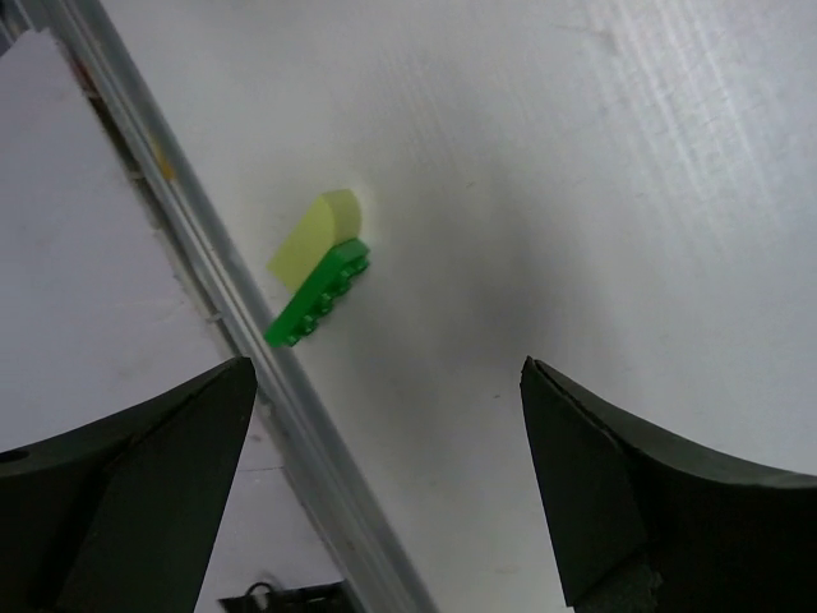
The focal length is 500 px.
Is the gripper's aim off the small green brick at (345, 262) by no more than 28 mm?
(A) Yes
(B) No
(B) No
Give the along-axis distance from the fingertip plane to the small green brick.
(A) 38 mm
(B) 82 mm
(B) 82 mm
